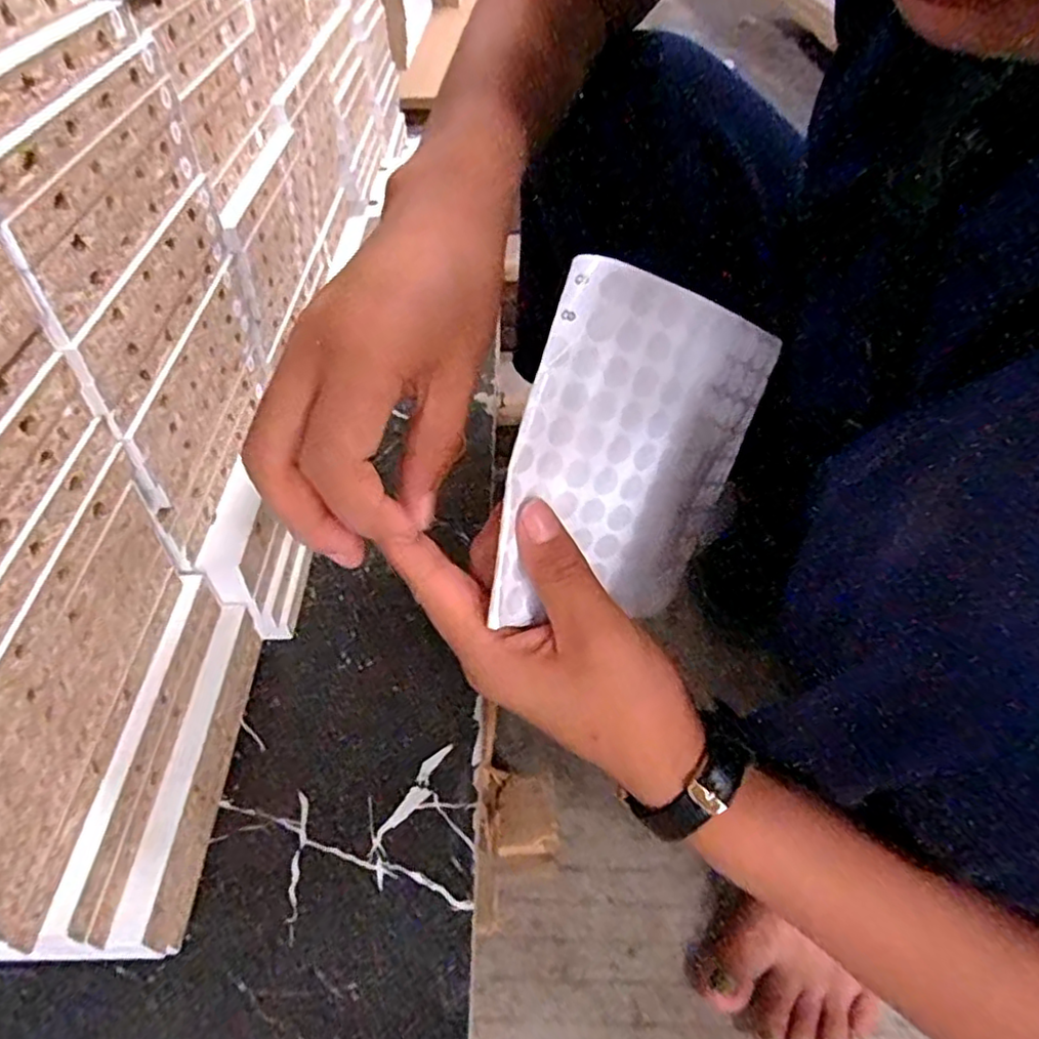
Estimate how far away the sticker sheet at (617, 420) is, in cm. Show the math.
Edges: (620, 260), (498, 630)
Physical span ≈ 14.3 cm
Apparent span = √((620 - 498)² + (630 - 260)²) = 390 px
Focal length ≈ 680 px
Depth = focal length × physical span / apparent span = 680 × 14.3 / 390 = 24.9 cm
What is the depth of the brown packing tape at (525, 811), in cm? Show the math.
Edges: (526, 776), (526, 857)
Physical span ≈ 4.4 cm
Apparent span = 857 - 776 = 81 px
Depth = focal length × physical span / apparent span = 680 × 4.4 / 81 = 36.9 cm
